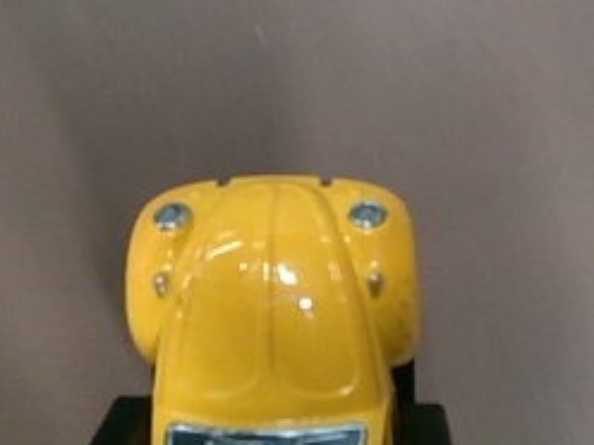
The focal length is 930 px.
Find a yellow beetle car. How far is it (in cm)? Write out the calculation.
Pixel: (271, 283)
Edge pixels: (154, 439), (391, 439)
Span in pixels = 391 - 154 = 237 px
True span ≈ 3.5 cm
Distance from the camera = focal length * true span / span in pixels = 930 * 3.5 / 237 = 13.7 cm
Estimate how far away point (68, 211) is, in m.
0.229
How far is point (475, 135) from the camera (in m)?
0.224
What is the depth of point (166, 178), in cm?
22.8
